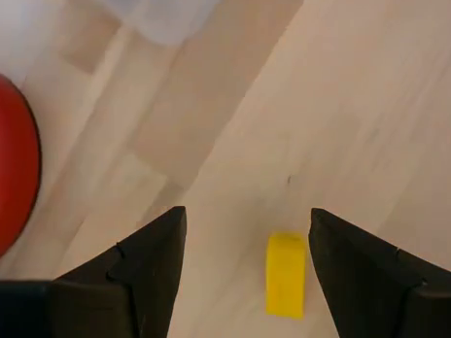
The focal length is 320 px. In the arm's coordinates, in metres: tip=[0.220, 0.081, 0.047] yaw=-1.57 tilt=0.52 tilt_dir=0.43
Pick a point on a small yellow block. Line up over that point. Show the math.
Small yellow block: at (286, 273)
Spot straight below the gripper: (262, 215)
Offset right in the image: about 0.012 m
Offset up in the image: about -0.028 m
Image right, in the arm's axes = (cos(yaw), sin(yaw)) = (cos(-1.57), sin(-1.57)) = (0.001, -1.000)
Image up, in the arm's axes = (-sin(yaw), cos(yaw)) = (1.000, 0.001)
Move = offset right * image right + offset up * image up = 0.012 * (0.001, -1.000) + (-0.028) * (1.000, 0.001) = (-0.028, -0.012) m
New position = tip + move = (0.220, 0.081) + (-0.028, -0.012) = (0.192, 0.069) m
Distance to move = sqrt((-0.028)^2 + (-0.012)^2) = 0.030 m
Lined up before the move (within 0.02 m)? 0.030 >= 0.02, so no
